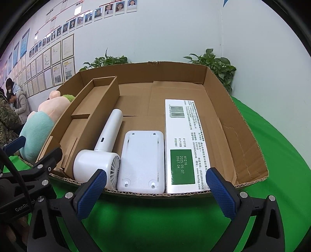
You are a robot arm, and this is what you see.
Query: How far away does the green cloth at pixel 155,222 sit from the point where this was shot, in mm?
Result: Looks like 126 millimetres.
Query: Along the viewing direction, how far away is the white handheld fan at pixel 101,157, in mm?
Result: The depth is 143 millimetres.
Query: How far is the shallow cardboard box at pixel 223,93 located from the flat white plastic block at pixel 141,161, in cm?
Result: Just about 23.2 centimetres.
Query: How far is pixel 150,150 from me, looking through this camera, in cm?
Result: I'd say 18.0 centimetres.
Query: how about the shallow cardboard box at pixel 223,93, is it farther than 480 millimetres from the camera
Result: no
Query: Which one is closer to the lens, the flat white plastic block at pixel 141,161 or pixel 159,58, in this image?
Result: The flat white plastic block at pixel 141,161.
